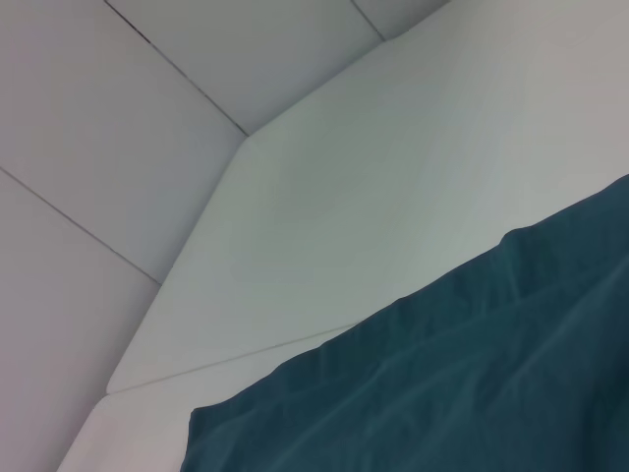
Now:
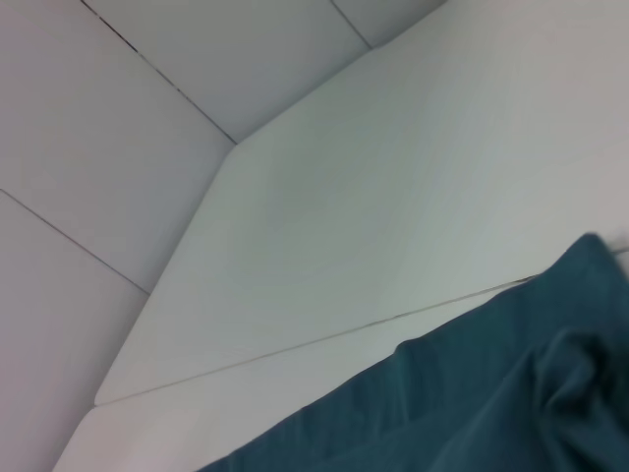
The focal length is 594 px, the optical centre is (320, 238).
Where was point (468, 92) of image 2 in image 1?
[483, 84]
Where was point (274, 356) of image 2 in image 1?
[285, 346]
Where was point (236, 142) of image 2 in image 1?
[248, 133]
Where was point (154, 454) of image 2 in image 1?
[165, 442]
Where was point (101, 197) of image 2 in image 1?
[113, 187]
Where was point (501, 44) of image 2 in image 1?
[517, 36]
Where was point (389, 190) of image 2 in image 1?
[402, 182]
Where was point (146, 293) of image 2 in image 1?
[158, 284]
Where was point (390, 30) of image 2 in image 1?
[404, 22]
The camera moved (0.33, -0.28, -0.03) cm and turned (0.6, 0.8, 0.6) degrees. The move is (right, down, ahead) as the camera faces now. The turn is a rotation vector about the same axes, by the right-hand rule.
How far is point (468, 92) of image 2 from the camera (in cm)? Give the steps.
Same point in image 1: (483, 84)
Lens distortion: small
With the camera's turn undone = (483, 84) rotated by (-0.6, -0.8, -0.6) degrees = (472, 90)
Disparity in x = 472 − 468 = 4 px, too small to triangulate
Depth ≈ 65.1 cm
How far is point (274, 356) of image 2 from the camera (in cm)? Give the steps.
Same point in image 1: (285, 346)
Lens distortion: small
With the camera's turn undone = (285, 346) rotated by (-0.6, -0.8, -0.6) degrees = (278, 353)
Disparity in x = 278 − 274 = 4 px, too small to triangulate
Depth ≈ 59.2 cm
